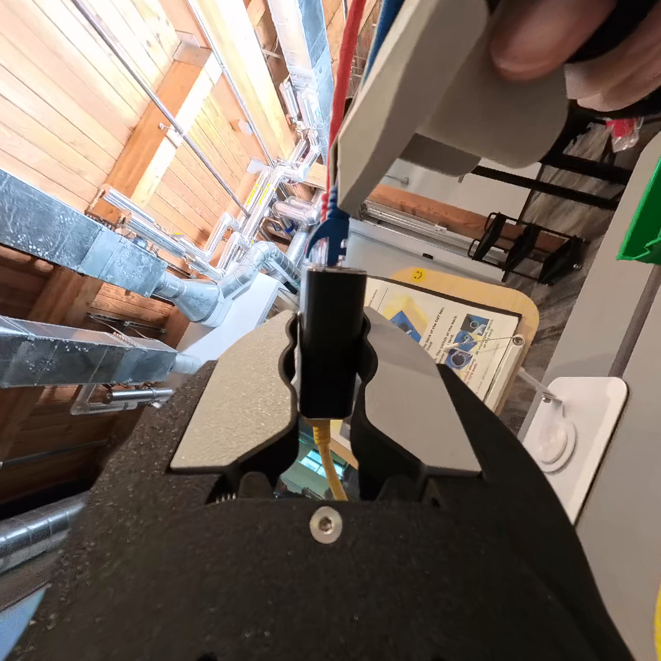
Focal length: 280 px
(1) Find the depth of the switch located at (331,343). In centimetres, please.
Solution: 10.2 centimetres.
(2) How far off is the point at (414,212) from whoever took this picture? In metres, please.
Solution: 2.948 metres.
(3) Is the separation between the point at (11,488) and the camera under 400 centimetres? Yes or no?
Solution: Yes.
